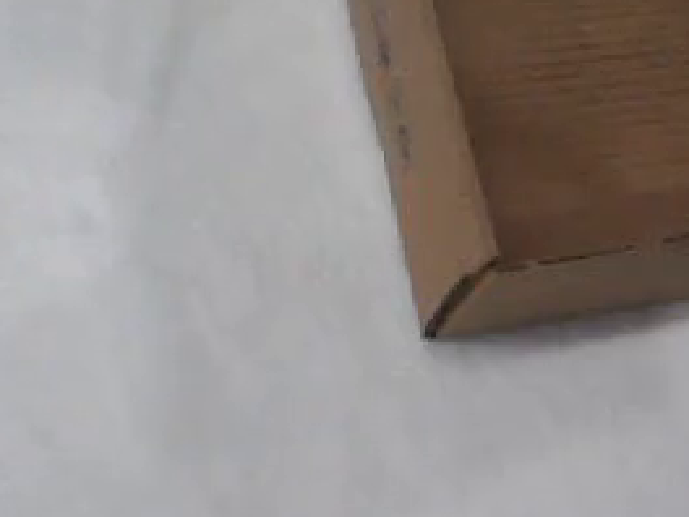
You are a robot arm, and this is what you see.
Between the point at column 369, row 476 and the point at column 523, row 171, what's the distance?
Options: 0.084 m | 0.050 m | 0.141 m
0.084 m

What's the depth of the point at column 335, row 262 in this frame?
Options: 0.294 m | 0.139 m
0.294 m

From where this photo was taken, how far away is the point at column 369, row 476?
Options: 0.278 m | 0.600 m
0.278 m

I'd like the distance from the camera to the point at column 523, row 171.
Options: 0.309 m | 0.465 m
0.309 m

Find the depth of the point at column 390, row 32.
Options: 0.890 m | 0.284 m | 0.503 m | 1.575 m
0.284 m

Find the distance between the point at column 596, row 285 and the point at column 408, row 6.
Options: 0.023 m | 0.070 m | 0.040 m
0.070 m

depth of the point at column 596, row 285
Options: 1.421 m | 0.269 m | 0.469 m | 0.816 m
0.269 m

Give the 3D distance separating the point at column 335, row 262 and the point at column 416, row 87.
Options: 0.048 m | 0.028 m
0.048 m

